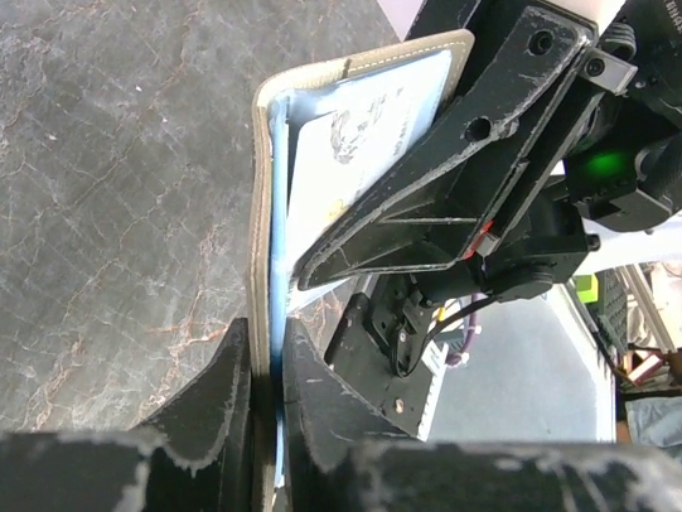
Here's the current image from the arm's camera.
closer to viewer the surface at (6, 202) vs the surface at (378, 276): The surface at (6, 202)
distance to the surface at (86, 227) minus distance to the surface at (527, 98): 79 millimetres
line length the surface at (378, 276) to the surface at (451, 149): 286 millimetres
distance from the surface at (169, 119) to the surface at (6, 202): 123 millimetres
